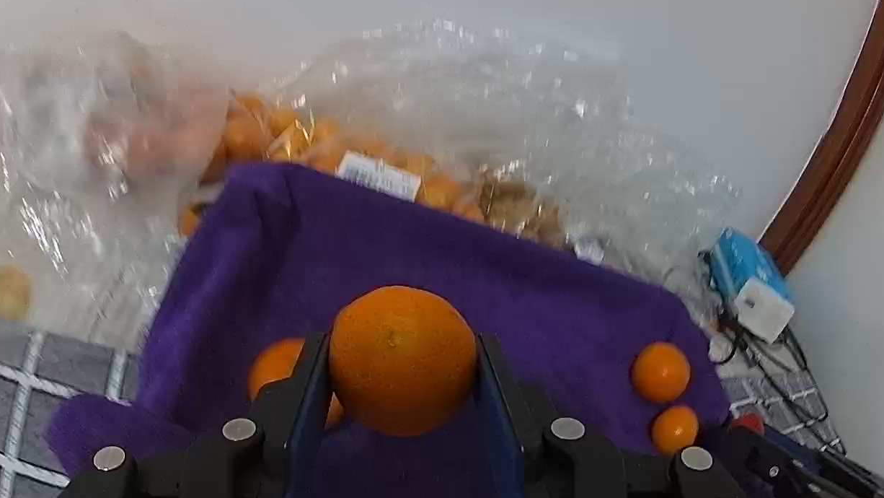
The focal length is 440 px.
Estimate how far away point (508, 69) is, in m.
0.290
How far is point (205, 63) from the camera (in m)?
0.344
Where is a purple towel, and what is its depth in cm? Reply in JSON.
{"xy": [290, 243], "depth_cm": 24.9}
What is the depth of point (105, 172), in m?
0.199
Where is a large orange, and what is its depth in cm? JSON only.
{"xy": [402, 351], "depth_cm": 10.0}
